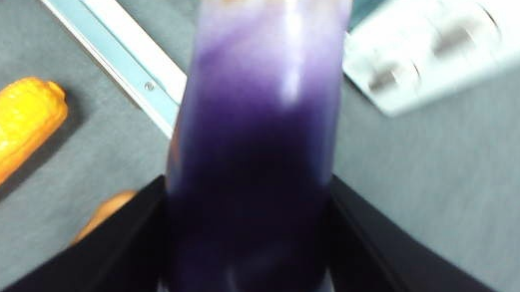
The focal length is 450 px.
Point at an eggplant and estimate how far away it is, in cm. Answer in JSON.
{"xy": [249, 171], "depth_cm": 8.7}
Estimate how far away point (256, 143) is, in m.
0.087
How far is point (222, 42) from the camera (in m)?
0.090
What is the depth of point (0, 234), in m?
0.300
